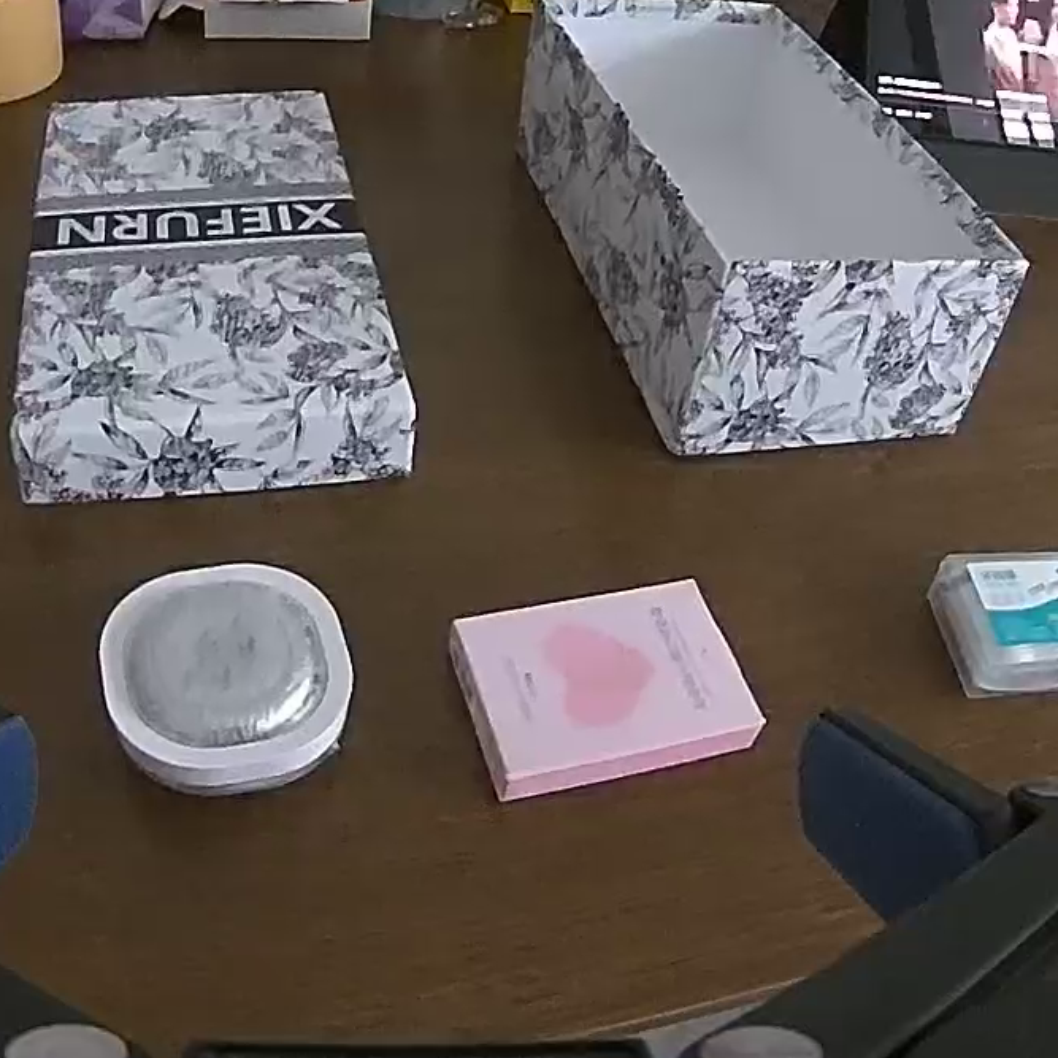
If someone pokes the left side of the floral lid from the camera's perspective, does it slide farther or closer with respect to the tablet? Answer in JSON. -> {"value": "closer"}
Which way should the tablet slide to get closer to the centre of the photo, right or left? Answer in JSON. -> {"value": "left"}
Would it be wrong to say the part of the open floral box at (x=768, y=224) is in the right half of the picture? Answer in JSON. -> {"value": "no"}
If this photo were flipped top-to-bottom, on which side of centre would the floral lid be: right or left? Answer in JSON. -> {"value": "left"}
